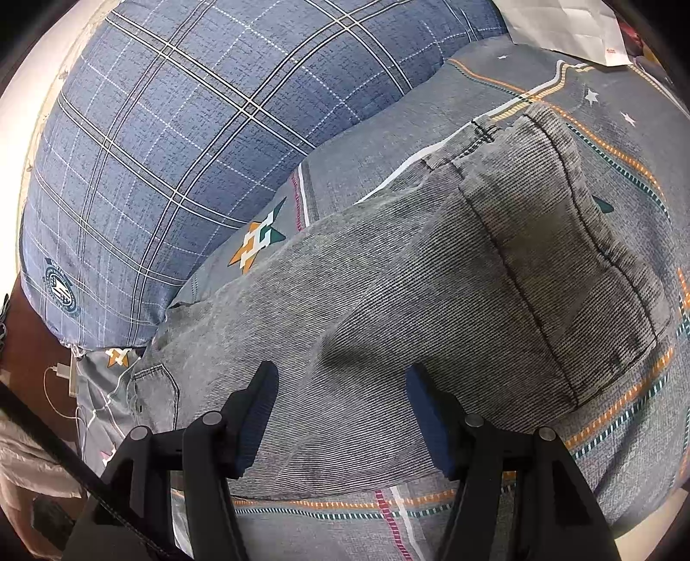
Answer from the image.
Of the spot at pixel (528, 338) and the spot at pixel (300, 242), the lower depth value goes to the spot at pixel (528, 338).
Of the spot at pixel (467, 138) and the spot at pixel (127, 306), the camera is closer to the spot at pixel (467, 138).
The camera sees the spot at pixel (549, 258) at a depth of 10 centimeters.
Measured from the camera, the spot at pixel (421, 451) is 11 centimeters away.
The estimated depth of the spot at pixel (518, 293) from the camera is 11 centimeters.
